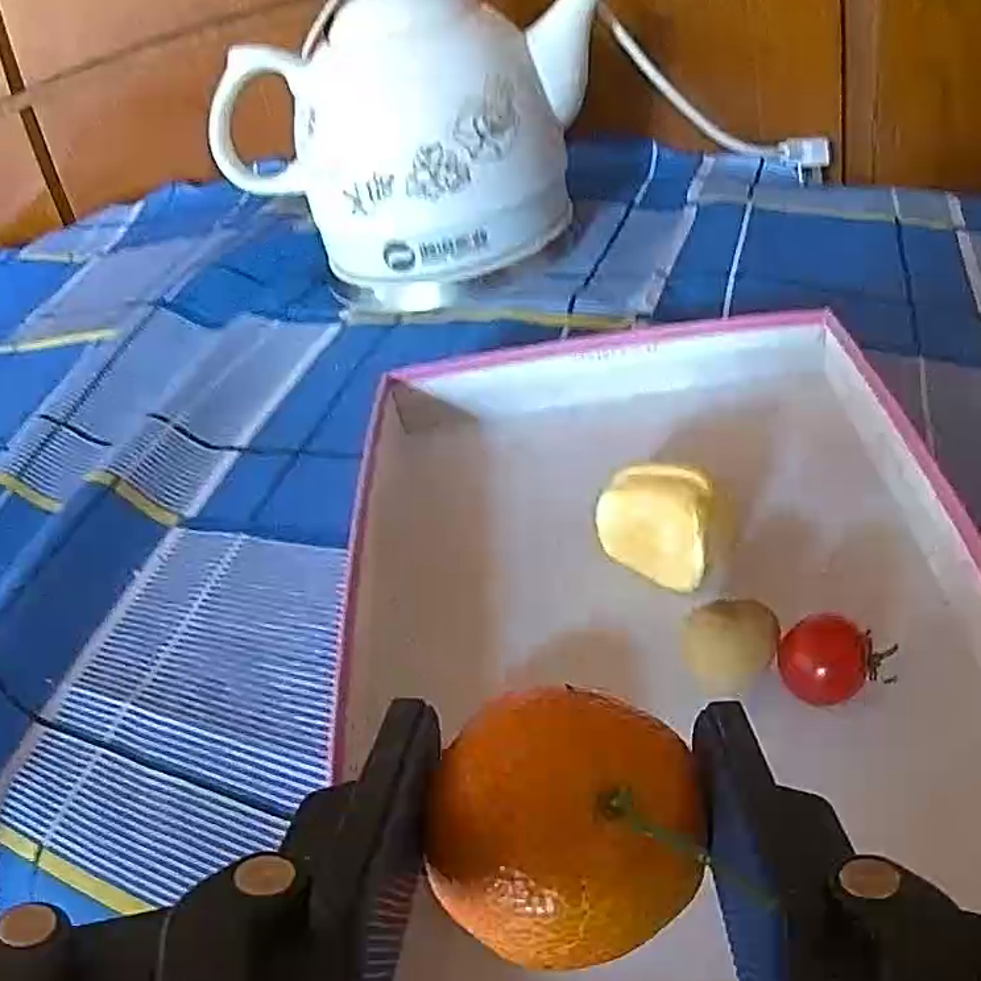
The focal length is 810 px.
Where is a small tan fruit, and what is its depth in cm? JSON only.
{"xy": [725, 638], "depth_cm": 21.7}
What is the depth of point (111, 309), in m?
0.51
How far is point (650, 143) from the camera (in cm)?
54.8
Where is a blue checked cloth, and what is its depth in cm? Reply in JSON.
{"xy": [8, 591], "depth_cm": 27.1}
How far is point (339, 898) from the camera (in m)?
0.07
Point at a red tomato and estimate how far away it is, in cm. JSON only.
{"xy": [828, 657], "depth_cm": 20.8}
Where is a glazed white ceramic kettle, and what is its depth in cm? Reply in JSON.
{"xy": [433, 108], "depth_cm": 36.4}
